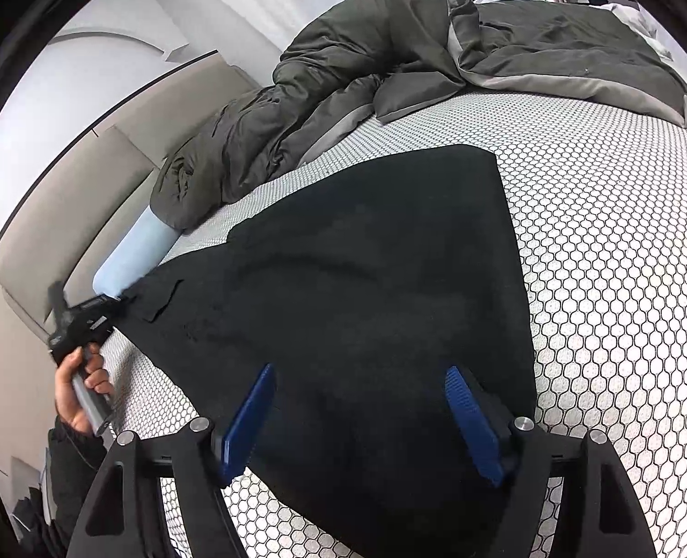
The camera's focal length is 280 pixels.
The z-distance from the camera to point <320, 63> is 51.6 cm.
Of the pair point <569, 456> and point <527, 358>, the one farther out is point <527, 358>.
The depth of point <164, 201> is 77.3 cm.
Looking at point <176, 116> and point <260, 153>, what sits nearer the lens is point <260, 153>.
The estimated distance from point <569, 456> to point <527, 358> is 7.6 cm.
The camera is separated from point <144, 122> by 102.1 cm.
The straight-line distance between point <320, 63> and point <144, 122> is 116.0 cm.
